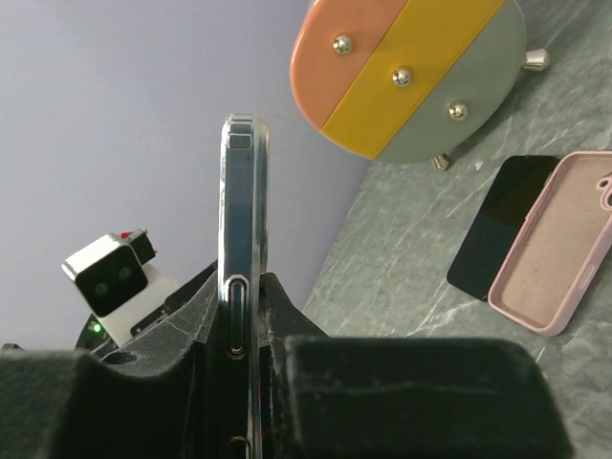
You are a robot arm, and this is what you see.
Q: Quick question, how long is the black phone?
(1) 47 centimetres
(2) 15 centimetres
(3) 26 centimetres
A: (2) 15 centimetres
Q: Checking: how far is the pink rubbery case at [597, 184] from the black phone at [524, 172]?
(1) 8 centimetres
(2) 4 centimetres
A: (1) 8 centimetres
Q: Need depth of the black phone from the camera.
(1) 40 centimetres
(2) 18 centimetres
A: (1) 40 centimetres
